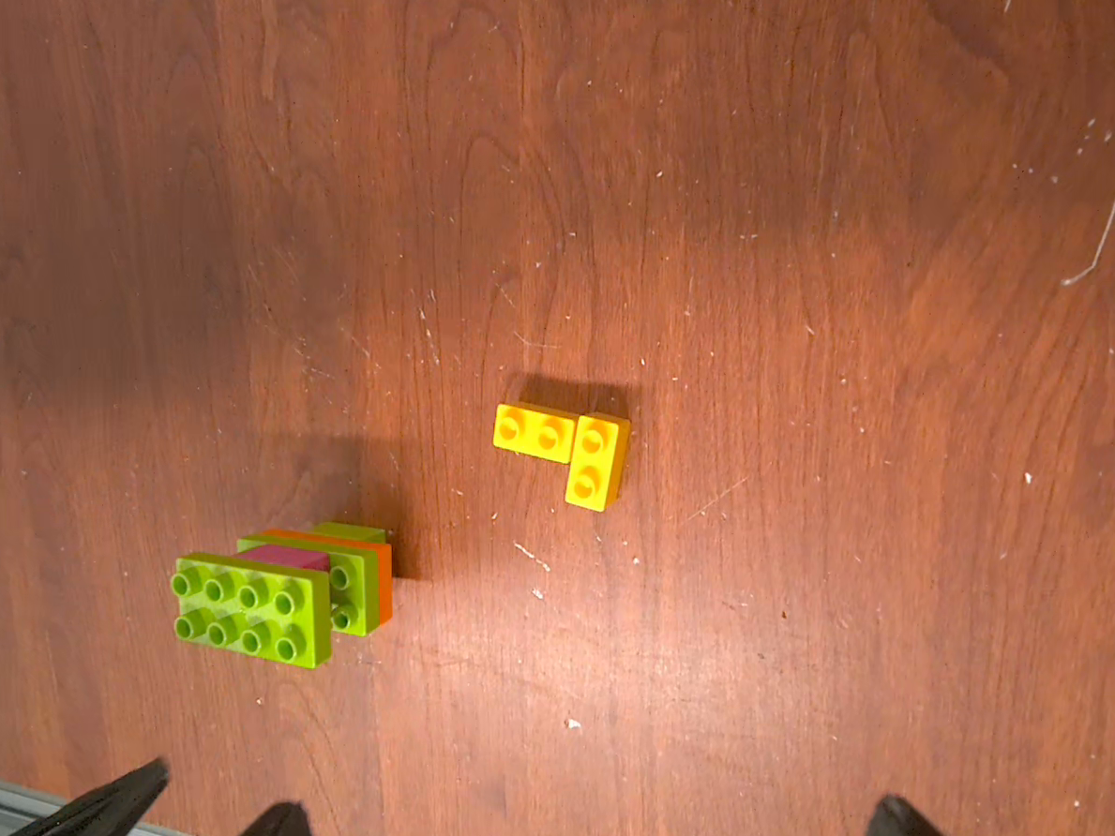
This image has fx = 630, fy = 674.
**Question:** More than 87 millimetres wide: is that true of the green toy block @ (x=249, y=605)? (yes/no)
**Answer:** no

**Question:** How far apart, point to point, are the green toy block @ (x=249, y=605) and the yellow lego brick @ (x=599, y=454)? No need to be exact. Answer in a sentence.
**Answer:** Measured point to point, the green toy block @ (x=249, y=605) and the yellow lego brick @ (x=599, y=454) are 150 millimetres apart.

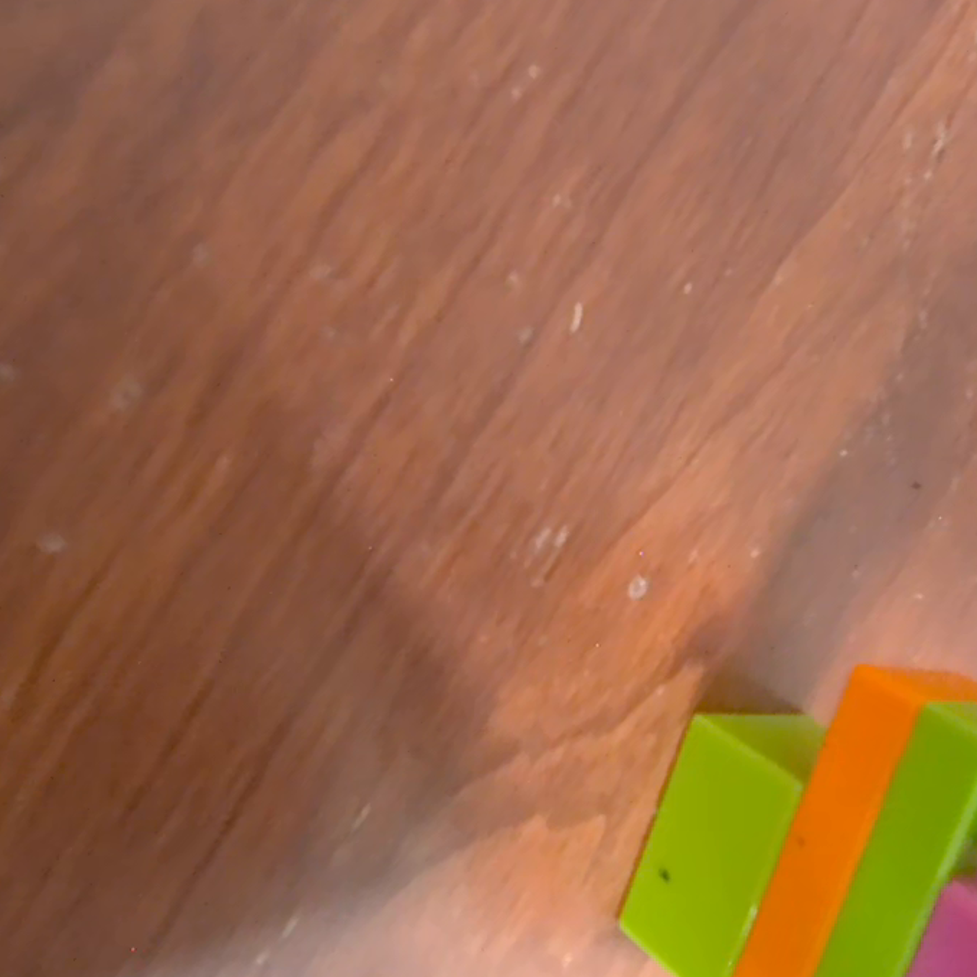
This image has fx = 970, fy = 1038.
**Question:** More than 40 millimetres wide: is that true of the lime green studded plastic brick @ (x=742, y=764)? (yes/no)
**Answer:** no

